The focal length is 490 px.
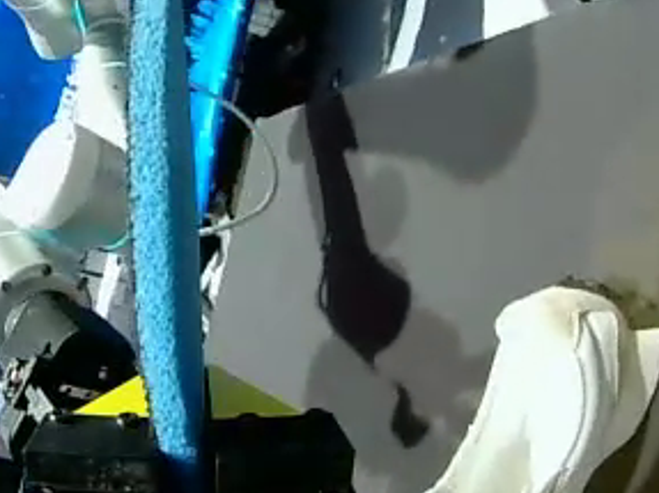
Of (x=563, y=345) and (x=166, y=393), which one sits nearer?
(x=166, y=393)

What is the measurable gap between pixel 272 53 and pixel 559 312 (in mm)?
3313

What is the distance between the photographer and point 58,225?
0.356m

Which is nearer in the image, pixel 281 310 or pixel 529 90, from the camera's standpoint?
pixel 529 90

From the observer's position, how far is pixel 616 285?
29.9 cm

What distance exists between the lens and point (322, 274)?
0.662m

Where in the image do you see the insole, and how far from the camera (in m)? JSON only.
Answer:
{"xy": [164, 216], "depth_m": 0.069}

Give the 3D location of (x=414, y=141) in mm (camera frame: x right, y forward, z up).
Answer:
(99, 537, 116)

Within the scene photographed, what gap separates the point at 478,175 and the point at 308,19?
2.717 metres

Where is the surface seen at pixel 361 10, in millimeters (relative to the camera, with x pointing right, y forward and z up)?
(207, 2242, 1164)

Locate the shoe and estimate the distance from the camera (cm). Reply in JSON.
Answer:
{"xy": [531, 473], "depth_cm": 23.1}

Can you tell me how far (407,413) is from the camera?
0.456m

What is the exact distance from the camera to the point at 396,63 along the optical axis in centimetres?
191.7

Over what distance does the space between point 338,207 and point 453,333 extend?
0.928ft

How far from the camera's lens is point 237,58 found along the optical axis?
2321 millimetres

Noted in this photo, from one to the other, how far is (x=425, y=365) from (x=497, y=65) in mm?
293

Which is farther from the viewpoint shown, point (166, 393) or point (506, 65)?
point (506, 65)

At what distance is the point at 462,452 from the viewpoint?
0.263m

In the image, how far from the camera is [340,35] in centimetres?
240.9
